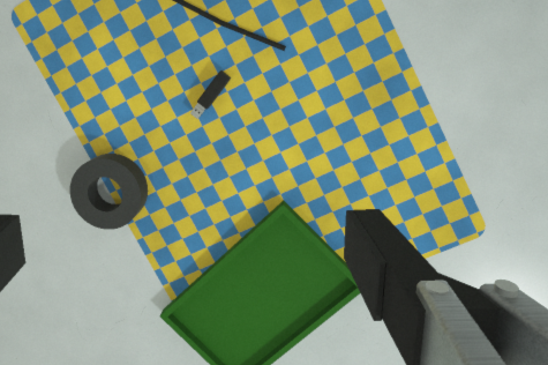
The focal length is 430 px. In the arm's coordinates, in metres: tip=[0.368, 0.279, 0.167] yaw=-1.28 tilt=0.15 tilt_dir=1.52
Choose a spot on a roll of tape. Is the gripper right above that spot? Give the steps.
Roll of tape: at (95, 202)
Where the gripper would land: (253, 118)
Offset right in the picture: about -0.143 m
Offset up in the picture: about -0.076 m
Picture right, in the arm's axes = (cos(yaw), sin(yaw)) = (cos(-1.28), sin(-1.28)) = (0.287, -0.958)
Picture up, in the arm's axes = (-sin(yaw), cos(yaw)) = (0.958, 0.287)
Move = offset right * picture right + offset up * picture up = -0.143 * (0.287, -0.958) + (-0.076) * (0.958, 0.287) = (-0.114, 0.115) m
New position = tip + move = (0.368, 0.279) + (-0.114, 0.115) = (0.254, 0.394) m
Distance to move = sqrt((-0.114)^2 + 0.115^2) = 0.162 m
Lined up (within 0.02 m)? 0.162 >= 0.02, so no
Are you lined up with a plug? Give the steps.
Plug: at (210, 94)
Where the gripper would land: (253, 118)
Offset right in the picture: about -0.035 m
Offset up in the picture: about 0.022 m
Picture right, in the arm's axes = (cos(yaw), sin(yaw)) = (cos(-1.28), sin(-1.28)) = (0.287, -0.958)
Picture up, in the arm's axes = (-sin(yaw), cos(yaw)) = (0.958, 0.287)
Move = offset right * picture right + offset up * picture up = -0.035 * (0.287, -0.958) + 0.022 * (0.958, 0.287) = (0.011, 0.040) m
New position = tip + move = (0.368, 0.279) + (0.011, 0.040) = (0.379, 0.319) m
Distance to move = sqrt(0.011^2 + 0.040^2) = 0.041 m
Lined up (within 0.02 m)? 0.041 >= 0.02, so no
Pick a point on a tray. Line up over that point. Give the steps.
Tray: at (262, 297)
Where the gripper would land: (253, 118)
Offset right in the picture: about 0.008 m
Offset up in the picture: about -0.166 m
Picture right, in the arm's axes = (cos(yaw), sin(yaw)) = (cos(-1.28), sin(-1.28)) = (0.287, -0.958)
Picture up, in the arm's axes = (-sin(yaw), cos(yaw)) = (0.958, 0.287)
Move = offset right * picture right + offset up * picture up = 0.008 * (0.287, -0.958) + (-0.166) * (0.958, 0.287) = (-0.157, -0.055) m
New position = tip + move = (0.368, 0.279) + (-0.157, -0.055) = (0.211, 0.224) m
Distance to move = sqrt((-0.157)^2 + (-0.055)^2) = 0.166 m
Lined up already (within 0.02 m)? 0.166 >= 0.02, so no
